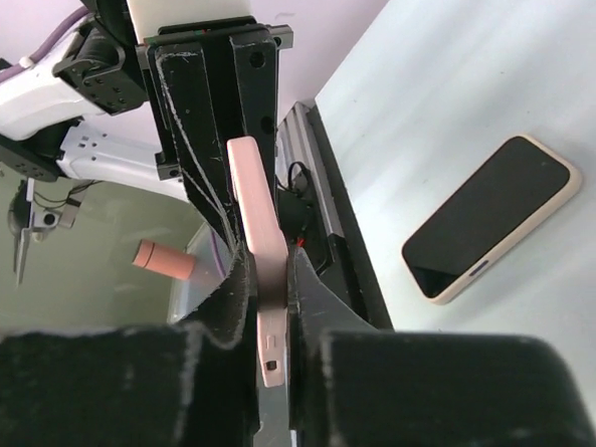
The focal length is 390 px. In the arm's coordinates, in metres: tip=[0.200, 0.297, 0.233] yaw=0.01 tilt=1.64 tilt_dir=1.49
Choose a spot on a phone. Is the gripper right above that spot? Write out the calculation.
Phone: pixel (526, 181)
Spot straight below the gripper: (565, 383)
Gap right in the image ≈ 0.047 m, ignoring height (the point only appears left of the landing spot because of the viewpoint)
Gap up in the image ≈ 0.132 m
Image right, in the arm's axes = (cos(yaw), sin(yaw)) = (cos(0.01), sin(0.01)) = (1.000, 0.010)
Image up, in the arm's axes = (-sin(yaw), cos(yaw)) = (-0.010, 1.000)
Move = gap right × image right + gap up × image up = 0.047 × (1.000, 0.010) + 0.132 × (-0.010, 1.000) = (0.046, 0.132) m
Goal = tip + move = (0.200, 0.297) + (0.046, 0.132) = (0.246, 0.429) m
Distance to move = √(0.046² + 0.132²) = 0.140 m
Lined up (within 0.02 m)? 0.140 ≥ 0.02, so no
